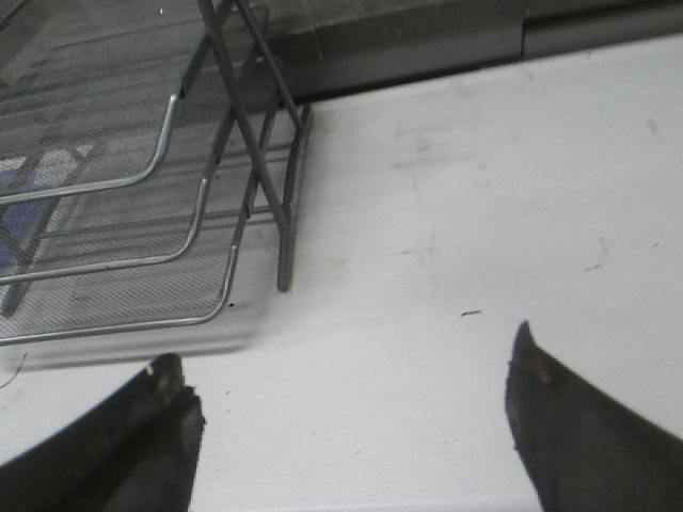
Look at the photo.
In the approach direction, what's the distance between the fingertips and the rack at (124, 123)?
Roughly 290 mm
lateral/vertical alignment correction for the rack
160 mm left; 18 mm up
